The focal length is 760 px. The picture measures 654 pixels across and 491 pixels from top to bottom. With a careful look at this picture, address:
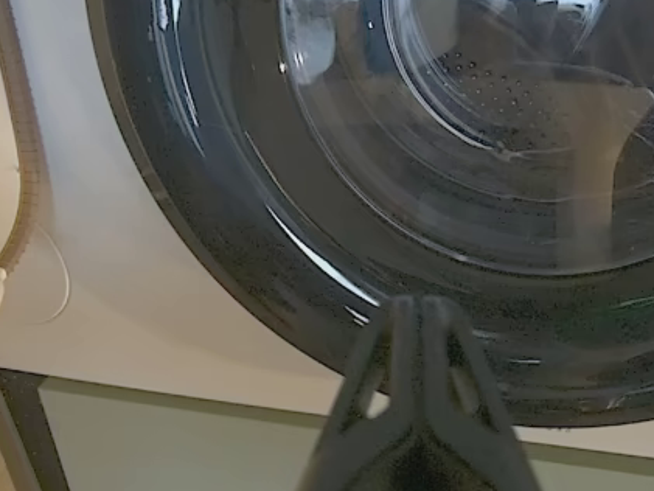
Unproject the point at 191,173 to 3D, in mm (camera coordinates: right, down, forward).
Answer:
(-78, -42, 459)

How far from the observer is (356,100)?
1.479ft

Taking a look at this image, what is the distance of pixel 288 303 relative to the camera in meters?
0.479

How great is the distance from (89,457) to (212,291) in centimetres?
23.4

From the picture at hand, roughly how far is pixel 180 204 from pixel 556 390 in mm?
252

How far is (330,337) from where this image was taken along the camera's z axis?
48.1 cm

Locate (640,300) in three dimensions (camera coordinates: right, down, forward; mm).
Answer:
(180, 33, 422)

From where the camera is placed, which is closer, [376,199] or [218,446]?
[376,199]

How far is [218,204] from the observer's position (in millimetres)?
464

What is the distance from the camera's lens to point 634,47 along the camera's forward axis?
1.283 ft

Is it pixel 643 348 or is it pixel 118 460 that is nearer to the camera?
pixel 643 348

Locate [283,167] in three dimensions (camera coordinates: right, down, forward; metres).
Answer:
(-0.025, -0.046, 0.455)

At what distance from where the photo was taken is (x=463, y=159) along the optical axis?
0.447 m

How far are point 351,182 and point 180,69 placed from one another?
4.63 inches

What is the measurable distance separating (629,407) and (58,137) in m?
0.402

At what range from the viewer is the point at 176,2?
1.382 feet

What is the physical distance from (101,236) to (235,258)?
12.8cm

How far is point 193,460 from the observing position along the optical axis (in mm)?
641

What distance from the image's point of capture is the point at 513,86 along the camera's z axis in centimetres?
42.3

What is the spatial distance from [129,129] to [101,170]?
0.250ft

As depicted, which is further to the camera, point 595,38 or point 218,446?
point 218,446
